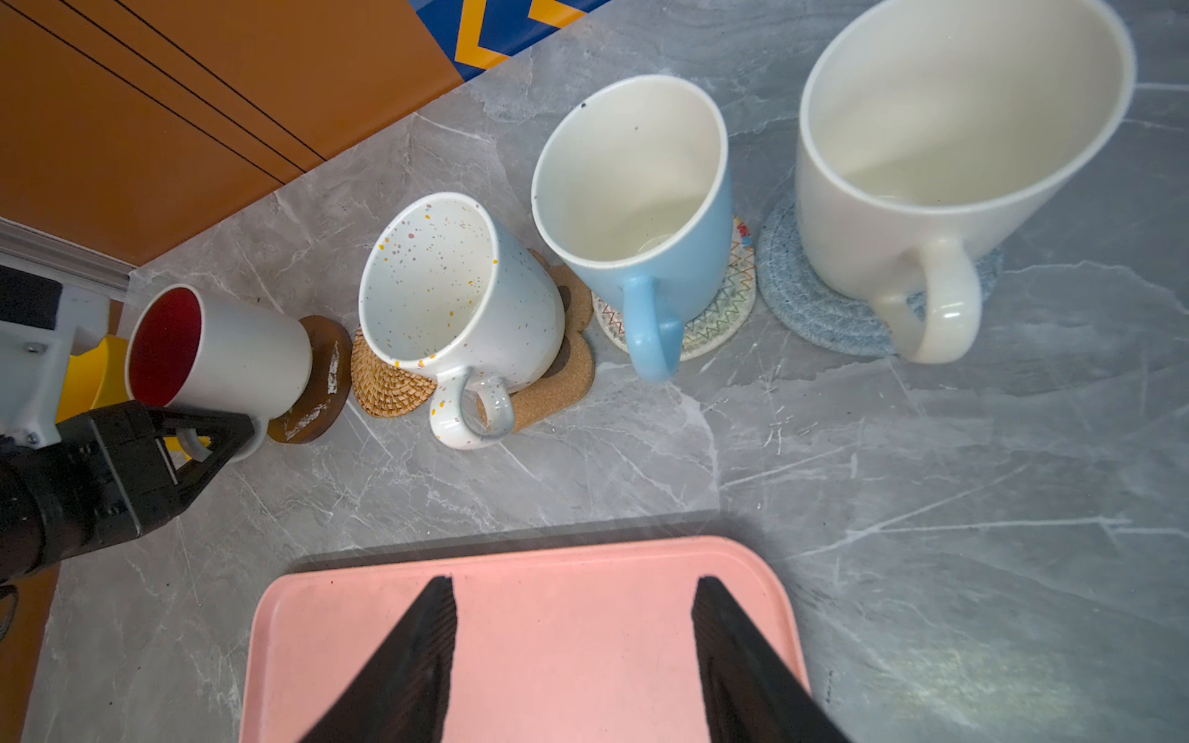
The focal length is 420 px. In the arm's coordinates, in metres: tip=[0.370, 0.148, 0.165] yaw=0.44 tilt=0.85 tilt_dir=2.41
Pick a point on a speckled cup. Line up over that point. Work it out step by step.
Speckled cup: pixel (460, 300)
Going straight down, the gripper lands at: (685, 540)
Error right in the image ≈ -0.140 m
Error up in the image ≈ 0.143 m
Image right, in the arm's axes = (cos(yaw), sin(yaw)) = (cos(0.44), sin(0.44)) = (0.905, 0.426)
Image up, in the arm's axes = (-sin(yaw), cos(yaw)) = (-0.426, 0.905)
Move = error right × image right + error up × image up = -0.140 × (0.905, 0.426) + 0.143 × (-0.426, 0.905) = (-0.188, 0.070) m
Goal = tip + move = (0.370, 0.148) + (-0.188, 0.070) = (0.182, 0.218) m
Distance to move = √((-0.188)² + 0.070²) = 0.201 m
Already lined up (within 0.02 m)? 0.201 ≥ 0.02, so no
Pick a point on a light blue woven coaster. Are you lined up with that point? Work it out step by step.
Light blue woven coaster: pixel (836, 321)
Going straight down, the gripper lands at: (685, 540)
Error right in the image ≈ 0.085 m
Error up in the image ≈ 0.101 m
Image right, in the arm's axes = (cos(yaw), sin(yaw)) = (cos(0.44), sin(0.44)) = (0.905, 0.426)
Image up, in the arm's axes = (-sin(yaw), cos(yaw)) = (-0.426, 0.905)
Move = error right × image right + error up × image up = 0.085 × (0.905, 0.426) + 0.101 × (-0.426, 0.905) = (0.034, 0.128) m
Goal = tip + move = (0.370, 0.148) + (0.034, 0.128) = (0.404, 0.276) m
Distance to move = √(0.034² + 0.128²) = 0.132 m
Lined up (within 0.02 m)? 0.132 ≥ 0.02, so no
